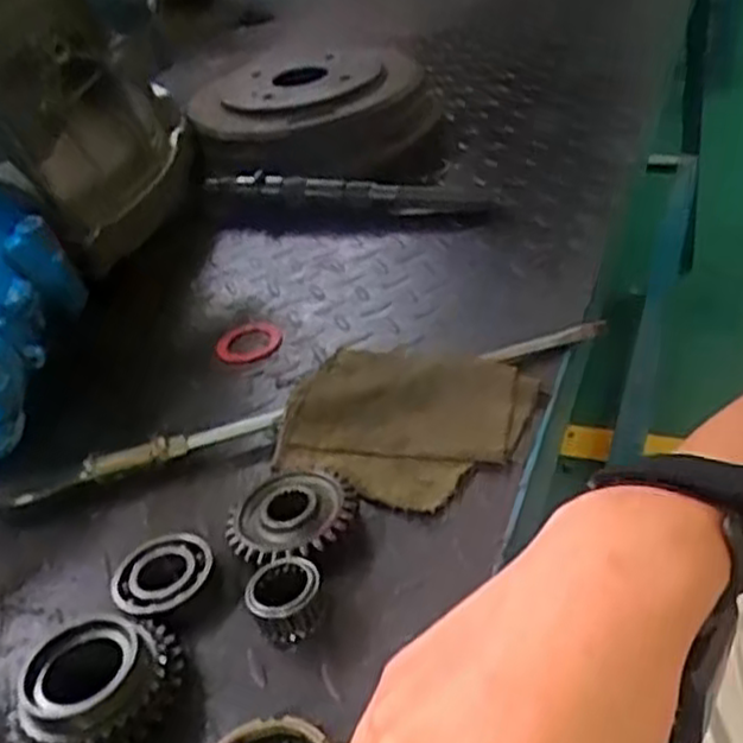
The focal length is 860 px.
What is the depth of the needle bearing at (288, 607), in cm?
41.6
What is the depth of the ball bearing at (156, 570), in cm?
44.6
